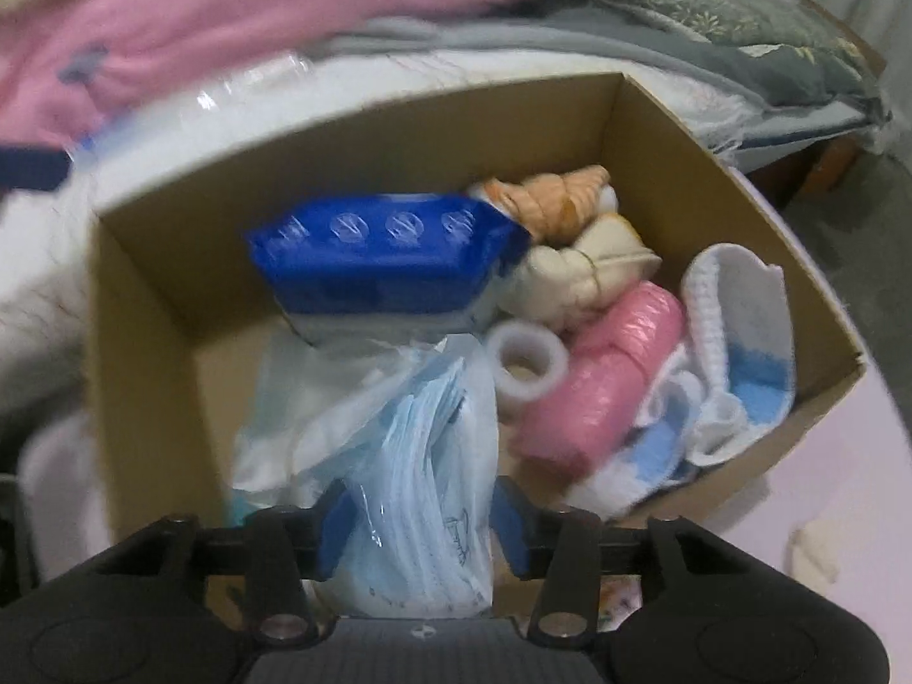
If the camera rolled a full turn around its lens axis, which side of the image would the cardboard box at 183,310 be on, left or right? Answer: Left.
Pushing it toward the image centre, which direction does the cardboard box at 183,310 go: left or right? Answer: Right.
